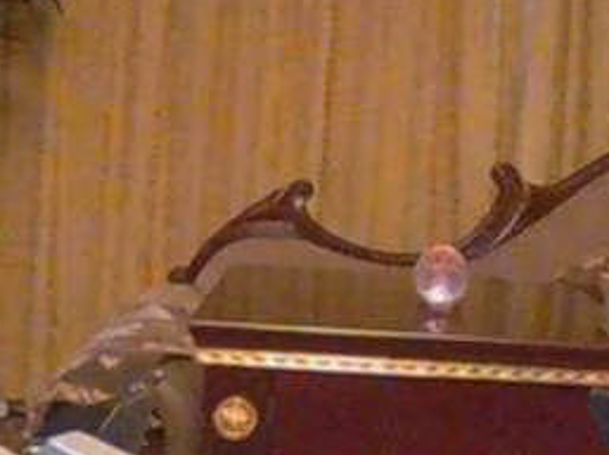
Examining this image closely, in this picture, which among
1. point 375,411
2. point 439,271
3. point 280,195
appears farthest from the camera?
point 280,195

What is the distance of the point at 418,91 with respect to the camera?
3.056 meters

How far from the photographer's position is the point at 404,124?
120.77 inches

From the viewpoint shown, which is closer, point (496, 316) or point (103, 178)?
point (496, 316)

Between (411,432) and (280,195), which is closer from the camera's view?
(411,432)

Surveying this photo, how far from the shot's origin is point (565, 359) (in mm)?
953

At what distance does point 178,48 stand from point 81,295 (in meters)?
0.871

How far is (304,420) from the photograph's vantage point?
96.8 centimetres

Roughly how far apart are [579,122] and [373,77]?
70.2 centimetres

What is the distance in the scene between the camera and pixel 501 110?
3051mm

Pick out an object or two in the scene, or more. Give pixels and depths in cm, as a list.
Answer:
- table (515, 366): 95.5 cm

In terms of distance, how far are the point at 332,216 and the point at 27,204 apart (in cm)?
99.9

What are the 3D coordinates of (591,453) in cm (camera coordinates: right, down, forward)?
(29.6, 23.4, 96.6)

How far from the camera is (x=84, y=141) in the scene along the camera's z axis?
3.055m

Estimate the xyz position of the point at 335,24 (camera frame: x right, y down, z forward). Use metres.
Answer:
(0.100, -0.663, 3.030)

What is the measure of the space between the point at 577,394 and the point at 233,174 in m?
2.207

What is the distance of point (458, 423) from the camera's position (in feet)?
3.167

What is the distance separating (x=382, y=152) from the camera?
10.093 feet
